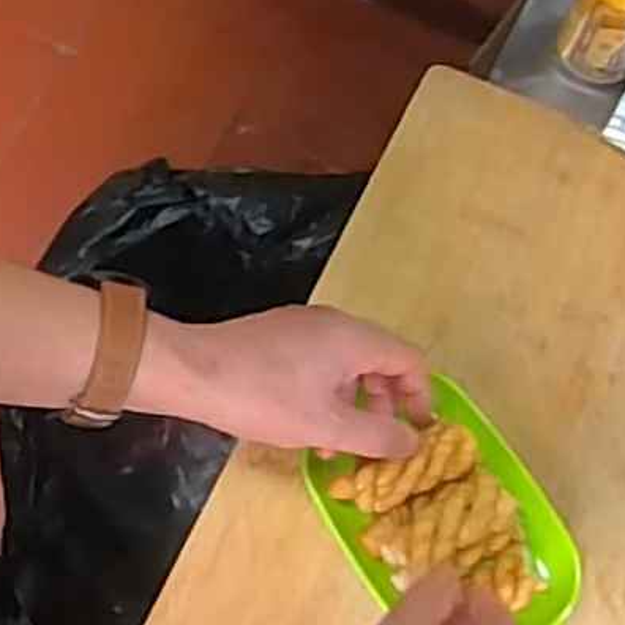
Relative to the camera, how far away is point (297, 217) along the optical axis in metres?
1.014

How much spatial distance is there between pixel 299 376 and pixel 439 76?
30.7cm

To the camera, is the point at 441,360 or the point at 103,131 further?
the point at 103,131

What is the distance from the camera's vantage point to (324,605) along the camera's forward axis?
1.982 feet

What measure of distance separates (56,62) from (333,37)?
445 mm

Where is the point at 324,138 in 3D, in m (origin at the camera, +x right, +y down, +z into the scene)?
(0.018, -0.270, 1.536)

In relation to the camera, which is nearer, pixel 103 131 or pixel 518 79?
pixel 518 79

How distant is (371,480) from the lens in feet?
1.852

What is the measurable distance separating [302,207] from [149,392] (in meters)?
0.566

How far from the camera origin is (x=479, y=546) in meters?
0.580

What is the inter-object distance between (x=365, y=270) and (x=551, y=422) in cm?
15.3

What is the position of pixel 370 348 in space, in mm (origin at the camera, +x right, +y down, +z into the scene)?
(31, 19, 533)

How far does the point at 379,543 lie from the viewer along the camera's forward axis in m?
0.566

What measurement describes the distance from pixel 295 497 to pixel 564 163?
29.2 centimetres

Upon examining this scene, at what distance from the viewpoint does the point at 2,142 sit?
1518 mm

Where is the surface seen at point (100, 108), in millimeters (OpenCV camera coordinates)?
(-332, -320, 1541)

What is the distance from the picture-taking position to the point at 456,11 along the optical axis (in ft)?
5.070

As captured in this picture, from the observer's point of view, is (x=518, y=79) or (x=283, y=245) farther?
(x=283, y=245)

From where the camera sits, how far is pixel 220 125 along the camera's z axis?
5.060 ft

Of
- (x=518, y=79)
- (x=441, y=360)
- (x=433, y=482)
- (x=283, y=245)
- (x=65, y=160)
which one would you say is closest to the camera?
(x=433, y=482)

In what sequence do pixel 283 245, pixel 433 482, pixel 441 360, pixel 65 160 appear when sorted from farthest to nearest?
pixel 65 160 > pixel 283 245 > pixel 441 360 > pixel 433 482

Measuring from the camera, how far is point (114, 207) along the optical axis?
1.027 metres

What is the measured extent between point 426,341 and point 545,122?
0.180 metres
